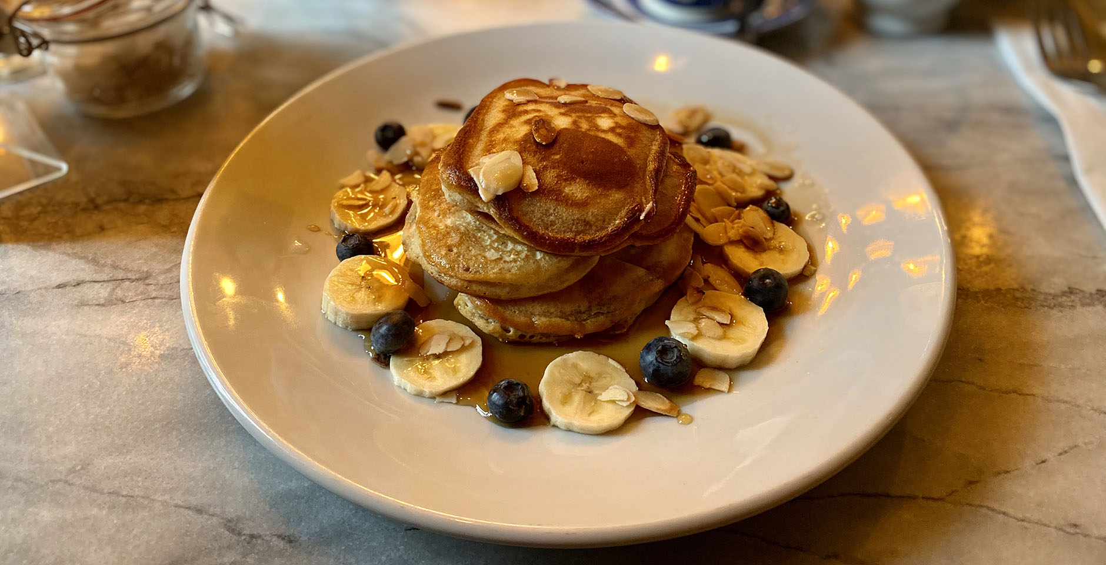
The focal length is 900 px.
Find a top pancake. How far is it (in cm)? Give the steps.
Location: (564, 169)
Edges: (449, 145), (657, 187)
Span in pixels = √((657 − 449)² + (187 − 145)²) = 212 px
Physical span ≈ 7.4 cm
Distance = focal length × physical span ÷ span in pixels = 900 × 7.4 ÷ 212 = 31.4 cm
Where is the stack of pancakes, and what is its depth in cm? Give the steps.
Location: (558, 222)
Edges: (405, 246), (692, 187)
Span in pixels = √((692 − 405)² + (246 − 187)²) = 293 px
Physical span ≈ 10.5 cm
Distance = focal length × physical span ÷ span in pixels = 900 × 10.5 ÷ 293 = 32.3 cm
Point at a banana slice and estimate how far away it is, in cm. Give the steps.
Location: (584, 392)
Edges: (541, 382), (633, 406)
Span in pixels = √((633 − 541)² + (406 − 382)²) = 95 px
Physical span ≈ 3.2 cm
Distance = focal length × physical span ÷ span in pixels = 900 × 3.2 ÷ 95 = 30.3 cm
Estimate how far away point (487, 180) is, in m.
0.305
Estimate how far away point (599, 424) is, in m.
0.292
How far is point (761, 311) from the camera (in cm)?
33.0
